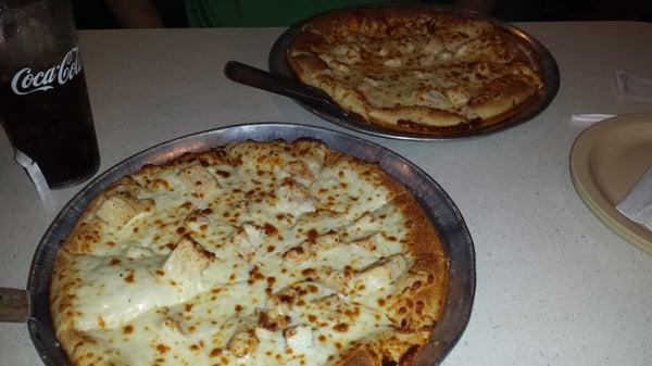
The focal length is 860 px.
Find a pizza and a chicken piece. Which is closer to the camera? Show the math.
Pizza: at (416, 67), depth ≈ 94.6 cm
Chicken piece: at (312, 247), depth ≈ 68.0 cm
Compare the depths: 68.0 < 94.6
Answer: chicken piece
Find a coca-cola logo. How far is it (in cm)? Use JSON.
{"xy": [48, 75], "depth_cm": 68.5}
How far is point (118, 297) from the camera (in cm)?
63.2
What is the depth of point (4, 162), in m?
0.798
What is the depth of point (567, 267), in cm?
71.5
